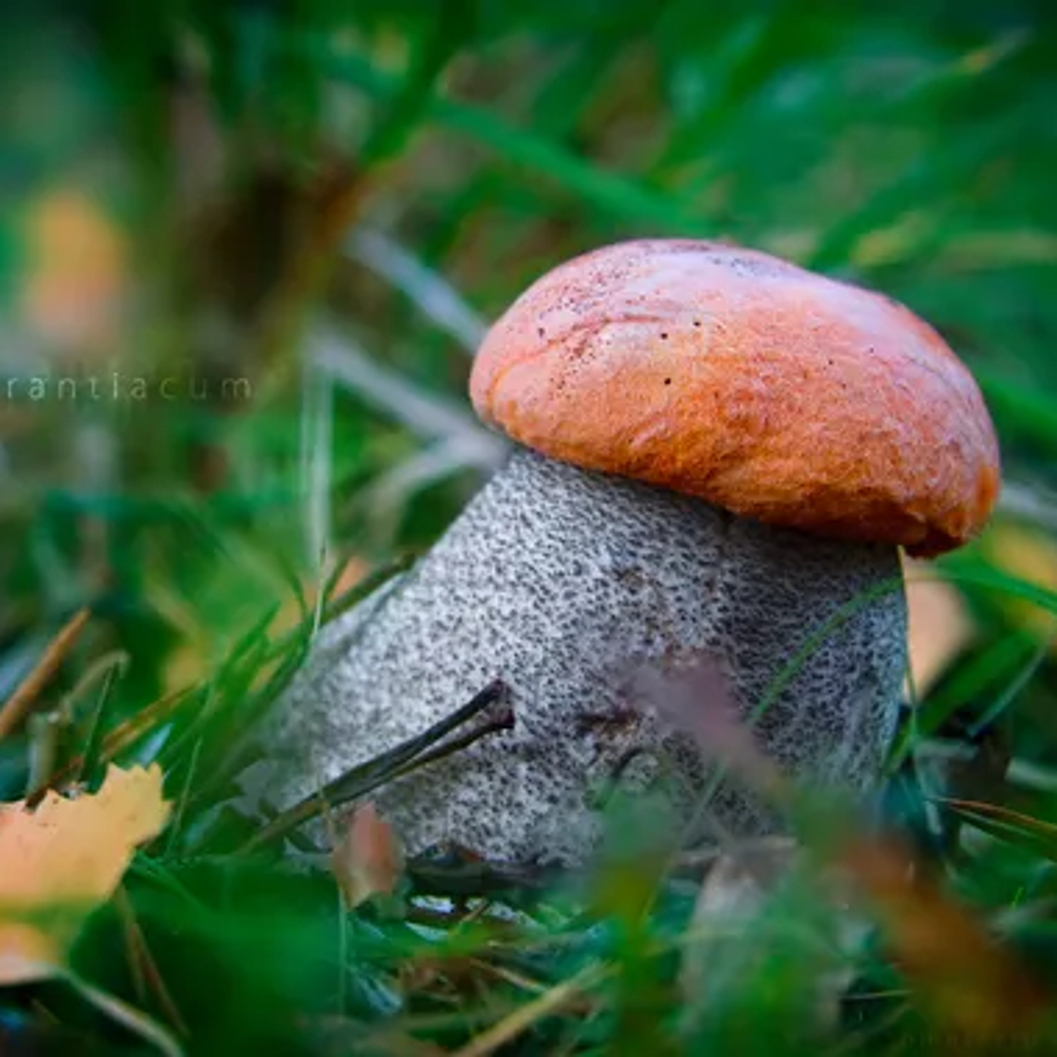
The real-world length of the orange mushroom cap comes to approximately 5.8 centimeters.
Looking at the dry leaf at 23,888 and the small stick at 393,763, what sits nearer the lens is the dry leaf.
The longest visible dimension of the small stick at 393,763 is 3.8 centimeters.
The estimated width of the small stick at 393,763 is 0.3 centimeters.
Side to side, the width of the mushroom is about 7.1 centimeters.
